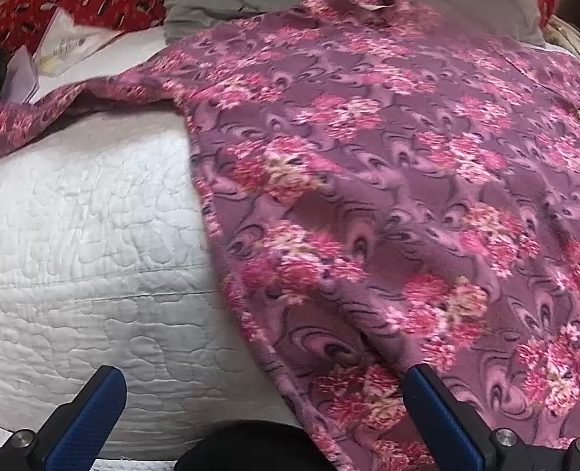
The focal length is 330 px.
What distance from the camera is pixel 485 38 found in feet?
1.146

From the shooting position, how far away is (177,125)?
0.253m

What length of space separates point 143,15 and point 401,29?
19.46 inches

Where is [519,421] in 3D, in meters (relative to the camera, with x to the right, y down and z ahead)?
(0.136, 0.101, 0.132)

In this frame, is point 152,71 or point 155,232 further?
point 152,71

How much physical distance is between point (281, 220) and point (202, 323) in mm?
75

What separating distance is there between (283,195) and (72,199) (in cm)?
16.2

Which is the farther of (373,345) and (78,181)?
(78,181)

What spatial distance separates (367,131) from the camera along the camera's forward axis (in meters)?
0.236

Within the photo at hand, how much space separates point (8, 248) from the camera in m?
0.191

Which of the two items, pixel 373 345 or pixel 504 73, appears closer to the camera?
pixel 373 345

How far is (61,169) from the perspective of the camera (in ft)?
0.766

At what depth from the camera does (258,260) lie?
0.598 feet

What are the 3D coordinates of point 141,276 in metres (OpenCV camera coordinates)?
(-0.091, 0.024, 0.187)

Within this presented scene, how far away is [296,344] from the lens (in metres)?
0.168

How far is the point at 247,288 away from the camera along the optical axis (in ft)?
0.582

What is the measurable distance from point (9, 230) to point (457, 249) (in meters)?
0.332

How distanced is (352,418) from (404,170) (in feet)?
0.523

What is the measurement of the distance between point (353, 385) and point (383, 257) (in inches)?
2.81

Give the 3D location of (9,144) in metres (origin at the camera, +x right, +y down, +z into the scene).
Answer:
(-0.326, -0.122, 0.274)

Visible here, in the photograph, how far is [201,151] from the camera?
0.226 m
